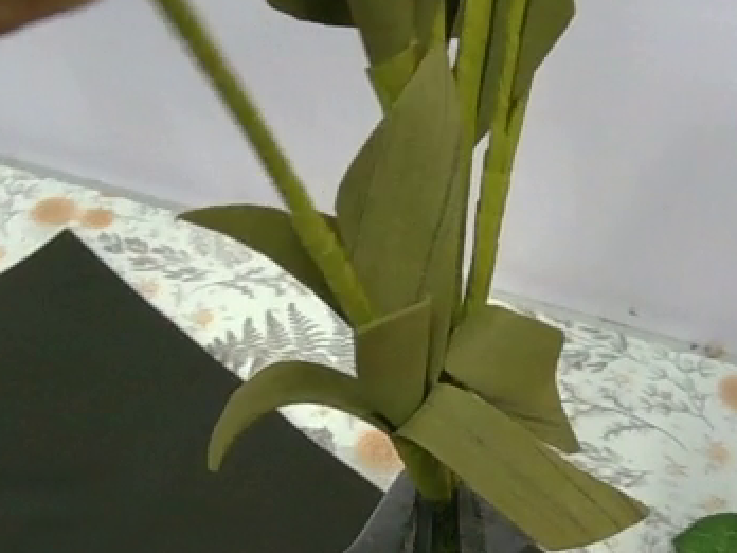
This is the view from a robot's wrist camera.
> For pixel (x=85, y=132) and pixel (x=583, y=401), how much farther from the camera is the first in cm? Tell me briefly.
Just about 16.2 centimetres.
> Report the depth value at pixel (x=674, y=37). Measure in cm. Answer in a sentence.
The depth is 59.3 centimetres.
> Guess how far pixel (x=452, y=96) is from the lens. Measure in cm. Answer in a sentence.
That's 11.2 centimetres.
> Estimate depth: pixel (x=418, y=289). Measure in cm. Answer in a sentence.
Pixel (x=418, y=289) sits about 11.8 centimetres away.
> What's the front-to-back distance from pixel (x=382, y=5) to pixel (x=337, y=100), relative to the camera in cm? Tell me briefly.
Around 61.8 centimetres, I think.
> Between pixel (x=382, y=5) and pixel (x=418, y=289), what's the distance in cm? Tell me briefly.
Roughly 3.4 centimetres.
